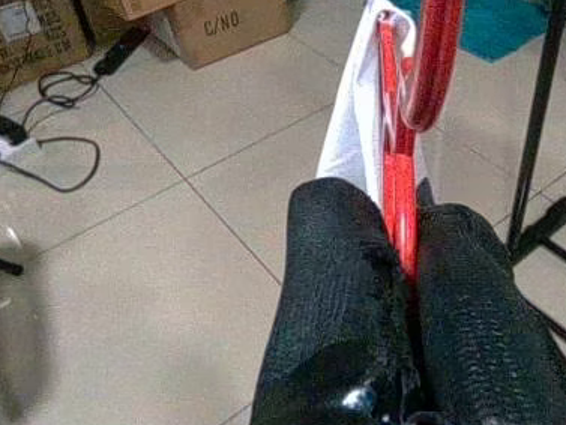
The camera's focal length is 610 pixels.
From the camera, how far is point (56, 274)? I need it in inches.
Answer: 49.3 in
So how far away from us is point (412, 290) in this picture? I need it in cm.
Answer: 7.5 cm
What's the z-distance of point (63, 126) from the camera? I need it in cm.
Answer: 160.0 cm
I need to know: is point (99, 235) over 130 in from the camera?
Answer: no
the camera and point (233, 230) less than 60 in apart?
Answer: yes
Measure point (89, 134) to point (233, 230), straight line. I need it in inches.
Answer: 21.5 in
